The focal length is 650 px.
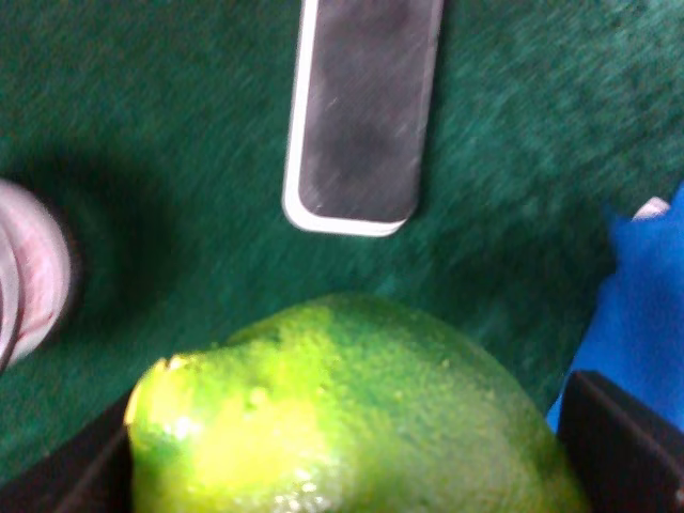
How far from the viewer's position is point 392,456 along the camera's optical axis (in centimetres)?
7.7

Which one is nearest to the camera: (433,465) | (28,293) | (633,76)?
(433,465)

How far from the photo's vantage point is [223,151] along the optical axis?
1.029 feet

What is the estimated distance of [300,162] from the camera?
29.1cm

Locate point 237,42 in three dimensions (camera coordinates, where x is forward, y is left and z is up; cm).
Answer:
(31.1, 4.9, 10.0)

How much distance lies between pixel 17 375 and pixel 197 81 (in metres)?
0.16

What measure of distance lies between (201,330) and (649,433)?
0.26 meters

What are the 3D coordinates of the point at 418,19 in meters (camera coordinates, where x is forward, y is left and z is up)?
(0.287, -0.034, 0.103)

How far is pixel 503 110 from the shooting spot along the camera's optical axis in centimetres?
32.5

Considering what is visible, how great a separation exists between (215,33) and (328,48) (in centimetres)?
6.1

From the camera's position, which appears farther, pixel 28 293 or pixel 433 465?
pixel 28 293

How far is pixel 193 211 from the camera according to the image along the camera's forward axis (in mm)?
314

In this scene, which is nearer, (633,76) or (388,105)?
(388,105)

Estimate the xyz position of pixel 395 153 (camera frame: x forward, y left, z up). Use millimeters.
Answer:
(293, -25, 45)

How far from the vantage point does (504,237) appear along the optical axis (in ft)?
1.09

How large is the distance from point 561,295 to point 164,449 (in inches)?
11.41

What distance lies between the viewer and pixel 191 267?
0.32m

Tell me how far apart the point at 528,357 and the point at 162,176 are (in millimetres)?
206

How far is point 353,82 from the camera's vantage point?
0.29 metres

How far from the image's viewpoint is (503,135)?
0.33 meters

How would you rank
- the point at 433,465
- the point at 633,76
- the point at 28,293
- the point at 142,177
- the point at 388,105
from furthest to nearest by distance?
1. the point at 633,76
2. the point at 142,177
3. the point at 388,105
4. the point at 28,293
5. the point at 433,465

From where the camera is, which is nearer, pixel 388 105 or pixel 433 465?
pixel 433 465

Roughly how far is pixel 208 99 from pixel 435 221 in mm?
125
